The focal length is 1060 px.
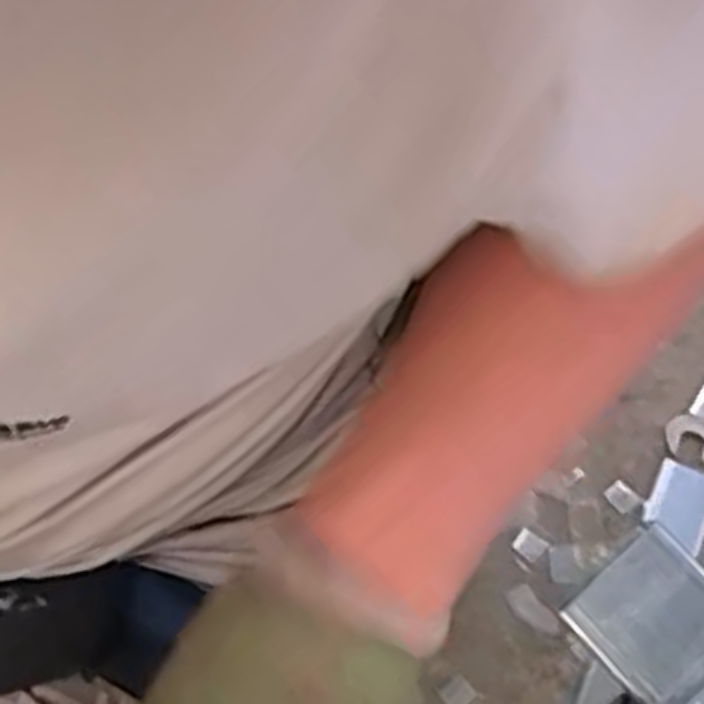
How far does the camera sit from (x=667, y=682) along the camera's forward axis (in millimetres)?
367

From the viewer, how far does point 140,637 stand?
0.423m

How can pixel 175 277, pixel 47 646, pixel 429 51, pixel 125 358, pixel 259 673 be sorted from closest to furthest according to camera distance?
pixel 429 51, pixel 175 277, pixel 125 358, pixel 259 673, pixel 47 646

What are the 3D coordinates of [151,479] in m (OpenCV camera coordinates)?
(-0.069, 0.043, 0.363)

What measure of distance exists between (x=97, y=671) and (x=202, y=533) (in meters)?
0.067

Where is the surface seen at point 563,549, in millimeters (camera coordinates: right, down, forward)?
(174, 163, 865)

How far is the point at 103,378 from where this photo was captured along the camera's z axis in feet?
0.811

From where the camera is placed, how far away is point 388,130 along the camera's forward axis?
0.172 meters

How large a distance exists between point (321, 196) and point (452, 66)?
0.144ft

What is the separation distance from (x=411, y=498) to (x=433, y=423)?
0.025 metres

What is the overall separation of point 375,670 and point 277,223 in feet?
0.597

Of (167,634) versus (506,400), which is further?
(167,634)

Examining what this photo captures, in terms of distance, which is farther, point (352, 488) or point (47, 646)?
point (47, 646)

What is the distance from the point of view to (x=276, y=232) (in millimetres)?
205

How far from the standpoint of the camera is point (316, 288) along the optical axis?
23.6cm

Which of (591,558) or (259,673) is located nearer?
(259,673)

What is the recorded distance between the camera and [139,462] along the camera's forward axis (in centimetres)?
34.4

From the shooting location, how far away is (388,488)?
1.122ft

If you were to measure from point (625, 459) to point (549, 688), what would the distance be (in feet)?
0.646

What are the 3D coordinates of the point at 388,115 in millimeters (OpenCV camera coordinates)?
(6, -37, 168)

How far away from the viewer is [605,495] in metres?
0.875

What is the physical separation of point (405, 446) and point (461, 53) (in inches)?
7.95

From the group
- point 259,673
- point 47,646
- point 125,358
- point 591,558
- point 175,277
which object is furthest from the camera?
point 591,558
